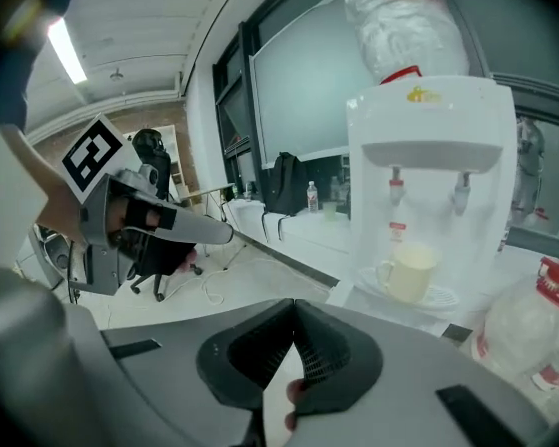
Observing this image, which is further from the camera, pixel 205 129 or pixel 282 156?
pixel 205 129

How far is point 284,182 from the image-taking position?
3.690ft

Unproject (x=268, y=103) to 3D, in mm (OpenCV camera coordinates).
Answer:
(-123, -1115, 1204)

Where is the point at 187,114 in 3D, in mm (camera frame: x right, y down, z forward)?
(-1862, -2141, 2419)

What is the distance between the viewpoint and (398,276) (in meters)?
0.220

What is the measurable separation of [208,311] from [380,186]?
105.2cm

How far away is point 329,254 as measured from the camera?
0.780 m

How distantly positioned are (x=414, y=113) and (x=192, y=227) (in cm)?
33.8

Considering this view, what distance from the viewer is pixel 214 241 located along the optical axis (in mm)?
156

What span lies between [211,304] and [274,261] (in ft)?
1.883

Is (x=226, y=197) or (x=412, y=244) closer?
(x=412, y=244)

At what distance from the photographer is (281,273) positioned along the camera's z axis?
1.078 m

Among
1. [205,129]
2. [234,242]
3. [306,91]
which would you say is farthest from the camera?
[205,129]

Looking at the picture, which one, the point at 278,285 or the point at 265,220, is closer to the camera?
the point at 278,285

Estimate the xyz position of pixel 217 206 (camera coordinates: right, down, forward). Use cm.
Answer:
(-92.4, -25.2, 219.2)

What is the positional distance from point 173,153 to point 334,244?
3181 mm

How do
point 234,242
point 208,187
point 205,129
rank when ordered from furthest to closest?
1. point 208,187
2. point 205,129
3. point 234,242

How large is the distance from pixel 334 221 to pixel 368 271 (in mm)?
529

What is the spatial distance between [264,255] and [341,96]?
1342mm

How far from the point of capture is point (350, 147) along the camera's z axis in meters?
0.263

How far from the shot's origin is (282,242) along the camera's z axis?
1.087 meters

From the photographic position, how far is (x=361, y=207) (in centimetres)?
28.8

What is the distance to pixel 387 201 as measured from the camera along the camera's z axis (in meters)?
0.267
